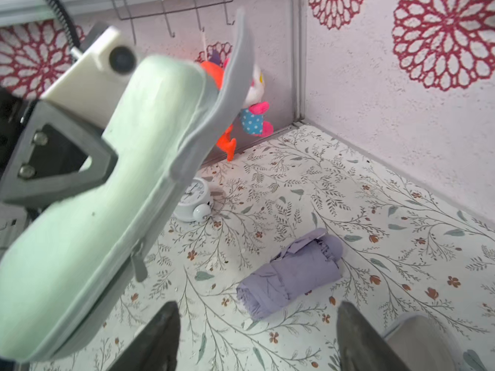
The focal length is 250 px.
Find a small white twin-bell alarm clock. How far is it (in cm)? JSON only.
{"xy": [192, 210], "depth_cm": 49.5}
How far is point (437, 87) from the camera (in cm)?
46.5
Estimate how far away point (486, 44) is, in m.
0.383
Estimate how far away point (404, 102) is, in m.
0.530
